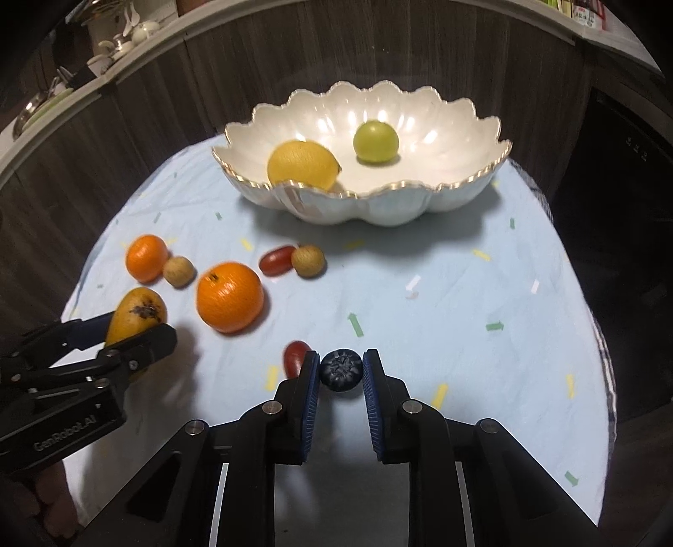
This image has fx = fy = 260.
Which one is less deep in the scene, the small dark blueberry at column 342, row 369 or the green round fruit at column 375, row 141? Use a full sentence.
Answer:
Between the small dark blueberry at column 342, row 369 and the green round fruit at column 375, row 141, the one more in the foreground is the small dark blueberry.
Quick one: the mango at column 141, row 307 nearer the lens than the lemon at column 303, row 162? (Y/N)
Answer:
Y
Pick the farther one: the spot at column 430, row 138 or the spot at column 373, row 375. Use a full sentence.
Answer:
Of the spot at column 430, row 138 and the spot at column 373, row 375, the more distant from the viewpoint is the spot at column 430, row 138.
camera to the spot at column 382, row 223 distance pls
Roughly is fine. Use a full sentence.
Answer:
Measured from the camera, the spot at column 382, row 223 is 169mm away.
camera to the spot at column 282, row 260 distance pls
Roughly is fine. Use a full sentence.
Answer:
The camera sees the spot at column 282, row 260 at a depth of 183mm.
